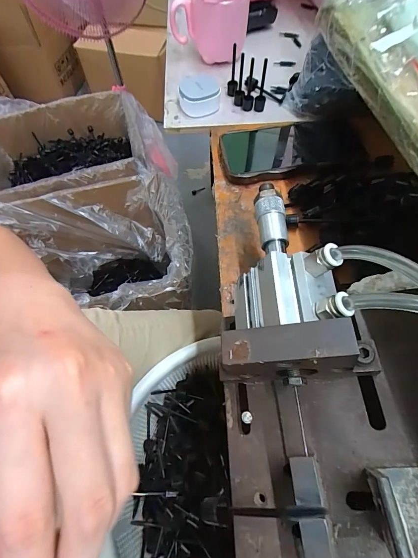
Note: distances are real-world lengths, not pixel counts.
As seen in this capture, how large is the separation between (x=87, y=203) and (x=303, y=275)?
67.4 cm

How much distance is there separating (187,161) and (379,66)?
1210mm

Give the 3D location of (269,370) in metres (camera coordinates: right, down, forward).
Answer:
(0.037, 0.056, 0.190)

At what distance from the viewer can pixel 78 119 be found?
3.063 feet

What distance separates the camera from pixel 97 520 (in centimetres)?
9.9

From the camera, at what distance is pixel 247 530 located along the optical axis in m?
0.19

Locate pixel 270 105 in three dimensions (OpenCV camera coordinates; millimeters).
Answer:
(86, -247, 429)

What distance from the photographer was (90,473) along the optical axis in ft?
0.34

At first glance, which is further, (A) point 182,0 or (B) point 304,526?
(A) point 182,0

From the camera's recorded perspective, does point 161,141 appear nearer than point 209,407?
No

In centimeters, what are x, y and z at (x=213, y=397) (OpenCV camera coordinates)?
(0.6, 17.4, 44.7)

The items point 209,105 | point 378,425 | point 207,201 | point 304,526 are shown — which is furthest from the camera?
point 207,201

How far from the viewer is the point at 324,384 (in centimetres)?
21.1

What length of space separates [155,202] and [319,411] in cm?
60.4

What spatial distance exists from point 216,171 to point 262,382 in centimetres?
24.9

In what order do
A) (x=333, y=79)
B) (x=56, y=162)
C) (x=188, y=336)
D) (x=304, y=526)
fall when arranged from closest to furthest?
1. (x=304, y=526)
2. (x=333, y=79)
3. (x=188, y=336)
4. (x=56, y=162)

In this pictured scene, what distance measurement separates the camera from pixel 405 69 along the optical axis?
19.8cm

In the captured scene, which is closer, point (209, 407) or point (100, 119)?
point (209, 407)

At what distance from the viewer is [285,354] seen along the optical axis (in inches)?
6.33

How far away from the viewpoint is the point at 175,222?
65.1cm

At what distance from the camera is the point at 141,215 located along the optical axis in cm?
77.7

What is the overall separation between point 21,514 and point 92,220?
0.72m

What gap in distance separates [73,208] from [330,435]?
2.350 feet
